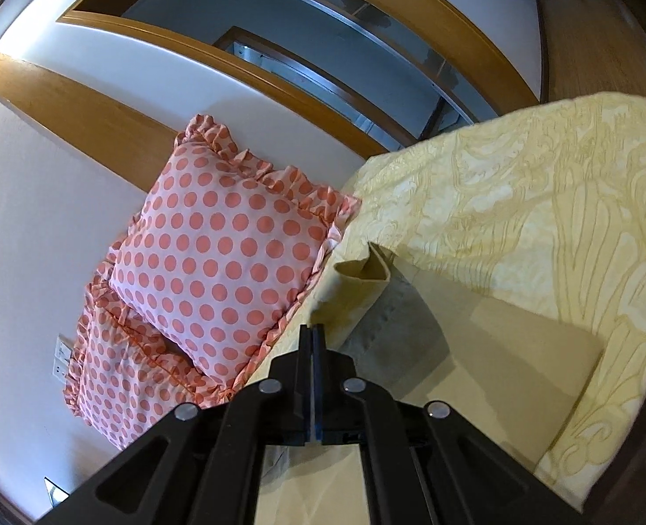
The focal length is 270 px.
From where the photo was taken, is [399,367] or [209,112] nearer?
[399,367]

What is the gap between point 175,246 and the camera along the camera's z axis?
0.420 m

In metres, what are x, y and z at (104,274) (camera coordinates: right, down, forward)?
(-0.539, 0.027, 0.507)

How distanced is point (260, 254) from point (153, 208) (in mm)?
248

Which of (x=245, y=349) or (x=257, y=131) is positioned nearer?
(x=245, y=349)

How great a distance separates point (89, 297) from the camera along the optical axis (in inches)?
19.60

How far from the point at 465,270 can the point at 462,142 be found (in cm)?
15.1

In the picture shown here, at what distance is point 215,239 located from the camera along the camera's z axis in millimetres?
416

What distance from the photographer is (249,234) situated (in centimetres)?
41.4

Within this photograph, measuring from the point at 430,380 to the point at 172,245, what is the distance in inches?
17.39

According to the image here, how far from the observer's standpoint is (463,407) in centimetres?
10.6

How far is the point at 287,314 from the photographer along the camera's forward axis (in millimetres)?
424

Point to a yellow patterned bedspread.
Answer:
[555, 207]

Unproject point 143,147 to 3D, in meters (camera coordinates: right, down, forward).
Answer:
(-0.427, -0.278, 0.500)

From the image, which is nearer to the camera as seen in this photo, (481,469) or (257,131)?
(481,469)

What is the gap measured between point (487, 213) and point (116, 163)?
72.9cm

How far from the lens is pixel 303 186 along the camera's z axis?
1.623 ft

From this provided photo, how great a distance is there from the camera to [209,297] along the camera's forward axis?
0.414m
